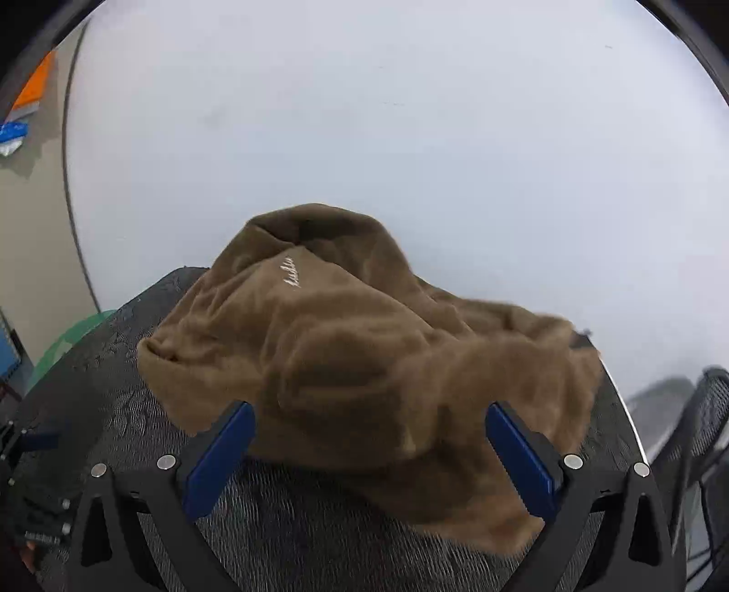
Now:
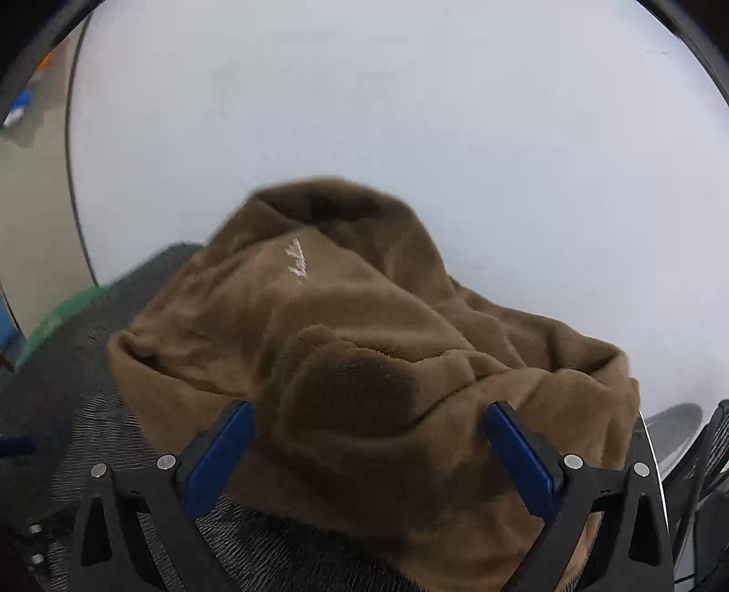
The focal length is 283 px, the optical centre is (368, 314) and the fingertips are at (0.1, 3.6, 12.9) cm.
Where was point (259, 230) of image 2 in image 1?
[257, 252]
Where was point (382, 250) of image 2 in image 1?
[359, 260]
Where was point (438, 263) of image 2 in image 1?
[405, 267]
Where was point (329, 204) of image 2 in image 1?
[313, 227]
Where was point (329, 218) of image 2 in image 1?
[314, 238]
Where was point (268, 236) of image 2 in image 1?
[265, 256]
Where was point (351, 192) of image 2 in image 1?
[330, 216]
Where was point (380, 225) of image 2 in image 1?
[355, 240]
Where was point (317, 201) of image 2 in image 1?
[303, 226]
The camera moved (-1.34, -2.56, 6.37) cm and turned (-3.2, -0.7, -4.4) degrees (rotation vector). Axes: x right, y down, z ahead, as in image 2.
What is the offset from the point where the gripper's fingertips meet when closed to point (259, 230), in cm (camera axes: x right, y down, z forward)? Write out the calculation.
Same point in image 1: (257, 252)
Lens distortion: small
Corrected for the turn = (257, 252) rotated by (3.2, 0.7, 4.4) degrees = (265, 227)
Parallax in x = 265 - 259 = 6 px, too small to triangulate
Estimated depth ≈ 26.0 cm
Right of the camera ≈ -11.0 cm
Down from the camera ≈ -8.5 cm
From the fingertips = (right, down, depth) - fingertips = (-11.0, -8.5, 26.0) - (0.1, 3.6, 12.9) = (-11.1, -12.1, 13.1) cm
Between the fingers? no
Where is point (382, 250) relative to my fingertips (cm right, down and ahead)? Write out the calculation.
Same point in image 1: (359, 260)
Lens distortion: small
Corrected for the turn = (359, 260) rotated by (3.2, 0.7, 4.4) degrees = (367, 243)
Parallax in x = 367 - 382 = -15 px
Pixels from centre = 367 - 368 = -1 px
Depth = (focal length * move right - pixels from centre * move ahead) / parallax = (283 * (-1.34) - (-1) * 6.37) / (-15) = (-379.22 - (-6.37)) / (-15) = -372.85 / (-15) = 24.9 cm
Right of the camera ≈ 1.2 cm
Down from the camera ≈ -5.8 cm
From the fingertips = (right, down, depth) - fingertips = (1.2, -5.8, 24.9) - (0.1, 3.6, 12.9) = (1.1, -9.4, 12.0) cm
Between the fingers? no
